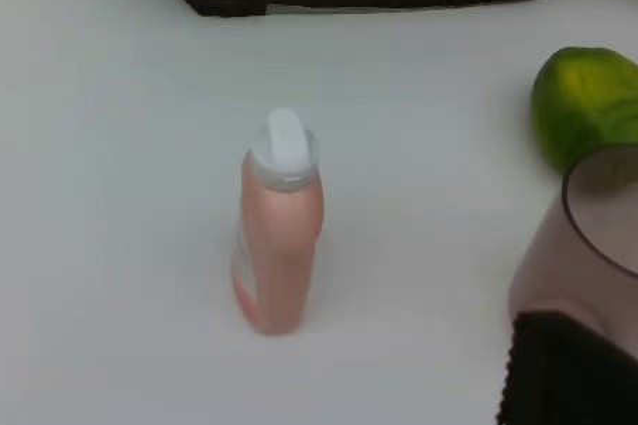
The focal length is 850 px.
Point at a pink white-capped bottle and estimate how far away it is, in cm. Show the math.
Pixel: (281, 243)
Edges: (240, 218), (320, 226)
Span in the image = √((320 − 240)² + (226 − 218)²) = 80 px
Real span ≈ 3.4 cm
Distance = focal length × real span ÷ span in the image = 850 × 3.4 ÷ 80 = 36.1 cm
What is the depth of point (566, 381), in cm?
10.4
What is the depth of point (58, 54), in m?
0.515
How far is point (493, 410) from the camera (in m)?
0.384
